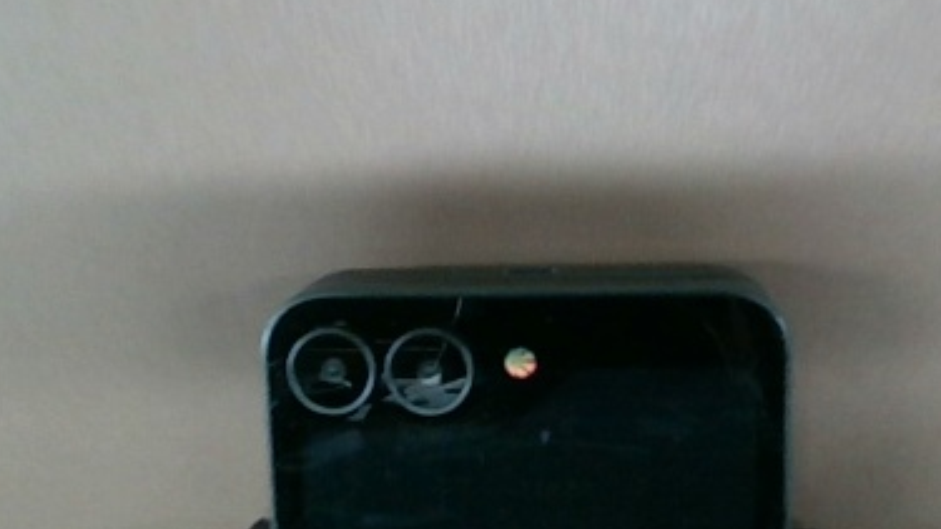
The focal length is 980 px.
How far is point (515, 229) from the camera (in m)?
0.150
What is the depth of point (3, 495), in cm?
15.6
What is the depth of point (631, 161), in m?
0.148
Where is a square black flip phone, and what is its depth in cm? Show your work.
Position in the image: (533, 460)
Edge pixels: (277, 527), (786, 527)
Apparent size = 786 − 277 = 509 px
Physical size ≈ 7.1 cm
Depth = focal length × physical size ÷ apparent size = 980 × 7.1 ÷ 509 = 13.7 cm
